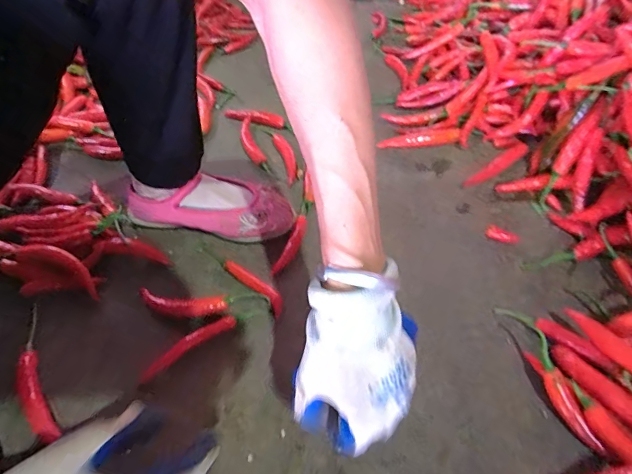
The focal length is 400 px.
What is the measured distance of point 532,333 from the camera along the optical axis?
43.1 cm

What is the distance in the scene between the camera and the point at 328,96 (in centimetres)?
23.3

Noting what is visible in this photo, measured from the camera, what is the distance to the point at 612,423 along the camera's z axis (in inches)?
13.97

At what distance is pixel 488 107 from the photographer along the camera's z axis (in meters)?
0.670

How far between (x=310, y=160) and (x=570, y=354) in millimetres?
352

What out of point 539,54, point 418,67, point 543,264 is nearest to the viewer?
point 543,264

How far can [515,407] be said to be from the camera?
392 mm

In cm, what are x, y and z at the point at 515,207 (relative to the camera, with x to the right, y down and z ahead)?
(28.6, -4.2, 56.4)

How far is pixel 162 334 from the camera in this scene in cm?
45.2

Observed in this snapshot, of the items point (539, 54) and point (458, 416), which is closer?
point (458, 416)

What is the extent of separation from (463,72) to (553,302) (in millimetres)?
454

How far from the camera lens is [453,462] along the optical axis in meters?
0.366

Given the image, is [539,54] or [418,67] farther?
[418,67]

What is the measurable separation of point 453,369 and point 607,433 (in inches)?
5.52

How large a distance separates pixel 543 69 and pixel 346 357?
569 millimetres

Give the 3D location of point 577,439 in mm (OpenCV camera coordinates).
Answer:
(244, 189, 367)

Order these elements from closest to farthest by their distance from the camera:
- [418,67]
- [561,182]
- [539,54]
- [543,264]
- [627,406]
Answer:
[627,406] < [543,264] < [561,182] < [539,54] < [418,67]

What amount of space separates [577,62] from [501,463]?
52.1cm

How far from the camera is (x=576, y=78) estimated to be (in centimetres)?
53.9

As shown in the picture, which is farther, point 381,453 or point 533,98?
point 533,98

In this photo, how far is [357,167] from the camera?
24.3 cm

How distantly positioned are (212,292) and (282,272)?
3.58 inches

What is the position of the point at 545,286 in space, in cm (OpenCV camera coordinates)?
(27.9, 6.0, 47.9)
